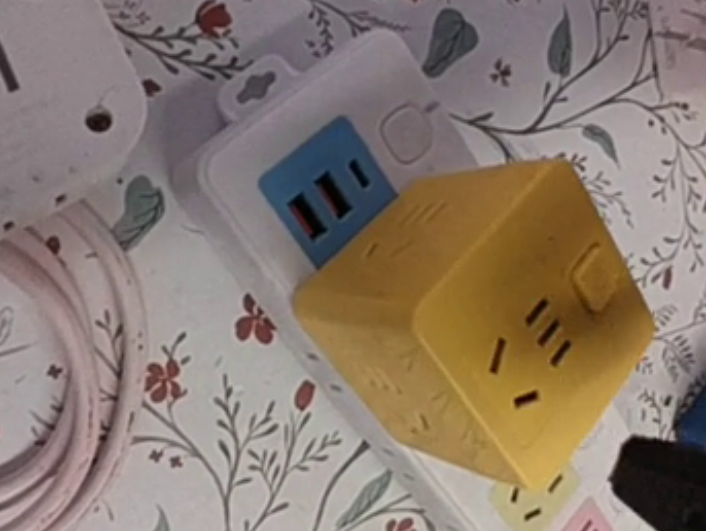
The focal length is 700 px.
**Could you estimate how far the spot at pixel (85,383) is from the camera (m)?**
Around 0.177 m.

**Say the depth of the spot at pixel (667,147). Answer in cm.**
Estimated at 31.4 cm.

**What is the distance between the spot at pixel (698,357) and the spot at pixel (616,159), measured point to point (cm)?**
Roughly 11.8 cm.

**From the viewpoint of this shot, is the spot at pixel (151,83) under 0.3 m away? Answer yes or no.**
Yes.

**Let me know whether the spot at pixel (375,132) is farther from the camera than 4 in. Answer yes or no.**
Yes.

